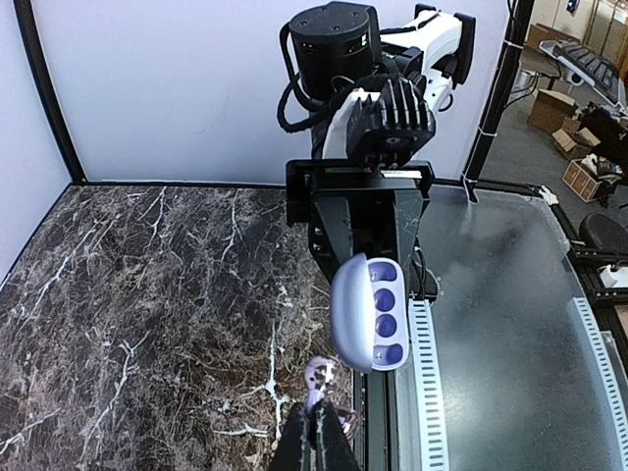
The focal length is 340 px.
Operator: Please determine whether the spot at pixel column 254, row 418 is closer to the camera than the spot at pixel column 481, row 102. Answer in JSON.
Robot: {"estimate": true}
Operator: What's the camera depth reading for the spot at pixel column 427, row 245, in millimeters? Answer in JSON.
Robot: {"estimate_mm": 605}
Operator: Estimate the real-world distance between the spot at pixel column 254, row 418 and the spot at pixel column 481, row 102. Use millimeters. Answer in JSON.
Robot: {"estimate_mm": 702}
